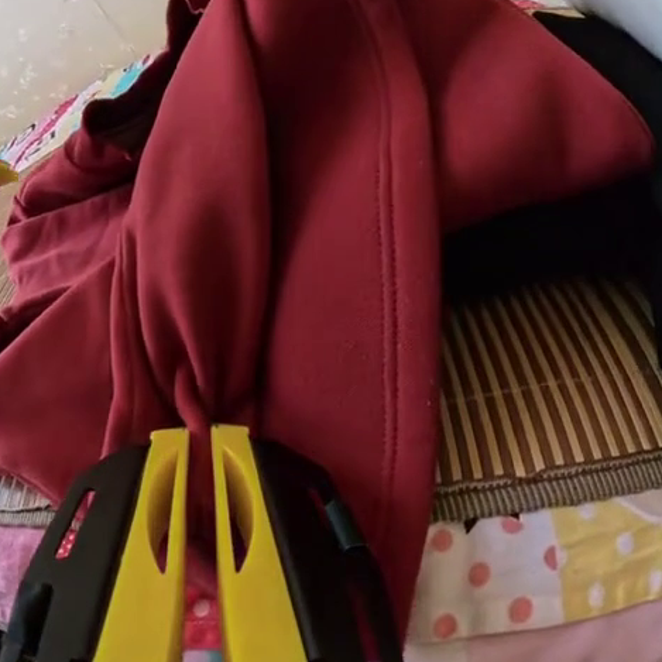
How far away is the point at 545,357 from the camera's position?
17.2 centimetres

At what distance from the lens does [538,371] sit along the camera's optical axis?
168 mm

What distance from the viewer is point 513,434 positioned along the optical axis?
0.493ft

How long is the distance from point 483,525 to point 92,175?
337 mm

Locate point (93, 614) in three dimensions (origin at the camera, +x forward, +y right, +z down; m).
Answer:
(0.047, -0.039, 0.048)

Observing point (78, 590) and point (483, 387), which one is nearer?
point (78, 590)

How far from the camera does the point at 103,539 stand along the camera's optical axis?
63 mm

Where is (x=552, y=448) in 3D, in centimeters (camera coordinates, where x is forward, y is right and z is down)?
(14.3, 8.8, 3.8)

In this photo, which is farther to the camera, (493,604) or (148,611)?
(493,604)

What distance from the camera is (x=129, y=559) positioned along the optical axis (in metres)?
0.061

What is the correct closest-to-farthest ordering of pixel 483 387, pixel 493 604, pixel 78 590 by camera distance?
pixel 78 590 → pixel 493 604 → pixel 483 387

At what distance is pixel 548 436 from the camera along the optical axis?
0.147m

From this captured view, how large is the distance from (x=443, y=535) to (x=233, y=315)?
0.105 meters

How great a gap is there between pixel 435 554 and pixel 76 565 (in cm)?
11.5

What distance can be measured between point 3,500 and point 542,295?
306mm

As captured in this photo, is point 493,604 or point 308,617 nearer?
point 308,617

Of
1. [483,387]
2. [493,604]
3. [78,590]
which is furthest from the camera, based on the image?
[483,387]

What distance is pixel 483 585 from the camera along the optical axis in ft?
0.378

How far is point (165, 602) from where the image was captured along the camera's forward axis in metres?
0.055

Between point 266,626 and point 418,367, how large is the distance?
0.258ft

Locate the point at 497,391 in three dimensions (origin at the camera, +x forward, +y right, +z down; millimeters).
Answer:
(164, 70, 21)

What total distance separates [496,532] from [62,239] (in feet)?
1.163

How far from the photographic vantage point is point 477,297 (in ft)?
0.655
